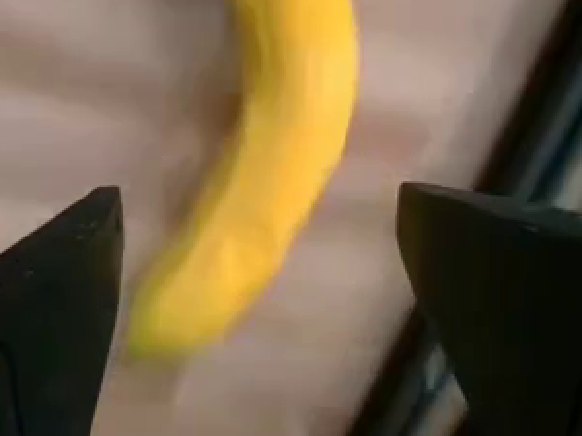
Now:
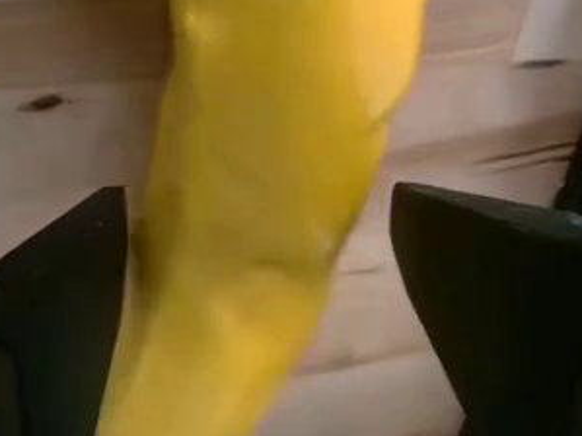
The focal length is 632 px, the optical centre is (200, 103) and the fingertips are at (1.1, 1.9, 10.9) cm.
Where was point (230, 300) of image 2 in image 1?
[235, 245]
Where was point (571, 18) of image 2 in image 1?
[457, 147]
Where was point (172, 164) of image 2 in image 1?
[223, 172]
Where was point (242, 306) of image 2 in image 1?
[240, 250]
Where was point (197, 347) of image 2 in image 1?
[214, 268]
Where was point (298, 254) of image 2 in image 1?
[274, 228]
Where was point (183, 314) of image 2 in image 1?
[212, 250]
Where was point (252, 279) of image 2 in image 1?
[248, 232]
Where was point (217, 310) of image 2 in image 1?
[225, 250]
